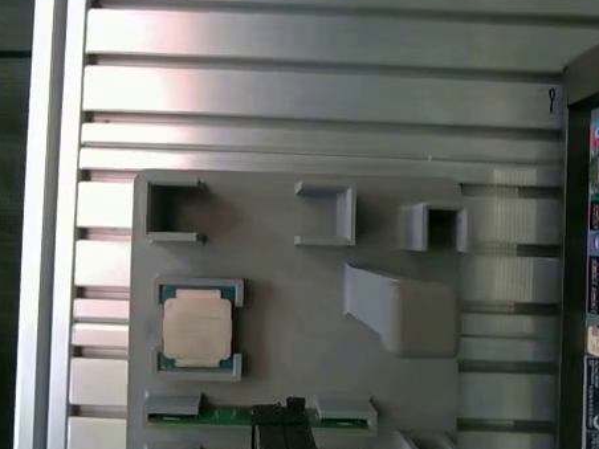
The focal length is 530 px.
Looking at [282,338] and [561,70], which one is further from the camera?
[561,70]

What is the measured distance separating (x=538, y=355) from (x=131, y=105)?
0.325 m

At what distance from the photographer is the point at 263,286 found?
1.141 ft

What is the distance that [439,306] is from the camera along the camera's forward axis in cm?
21.5

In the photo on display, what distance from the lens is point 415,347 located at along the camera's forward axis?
213 mm

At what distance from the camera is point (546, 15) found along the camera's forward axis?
1.238 feet

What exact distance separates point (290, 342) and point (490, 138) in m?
0.194

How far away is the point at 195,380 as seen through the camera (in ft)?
1.121

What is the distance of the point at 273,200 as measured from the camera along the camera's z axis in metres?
0.350

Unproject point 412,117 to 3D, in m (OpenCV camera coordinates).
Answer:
(0.076, -0.073, 0.367)

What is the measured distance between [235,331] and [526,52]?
0.276 m

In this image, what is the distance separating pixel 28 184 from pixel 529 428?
37.9 centimetres

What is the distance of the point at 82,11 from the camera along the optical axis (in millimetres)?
346

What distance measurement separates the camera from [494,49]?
0.373 meters

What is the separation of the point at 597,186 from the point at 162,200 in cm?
27.5

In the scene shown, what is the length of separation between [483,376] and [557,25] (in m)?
0.247

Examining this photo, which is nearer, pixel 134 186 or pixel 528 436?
pixel 134 186

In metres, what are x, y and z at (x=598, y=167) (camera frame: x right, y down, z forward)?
(0.187, -0.036, 0.346)

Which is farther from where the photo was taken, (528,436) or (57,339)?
(528,436)

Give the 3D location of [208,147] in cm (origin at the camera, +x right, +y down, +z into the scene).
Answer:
(-6.2, -5.2, 35.4)

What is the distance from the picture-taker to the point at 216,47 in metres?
0.355
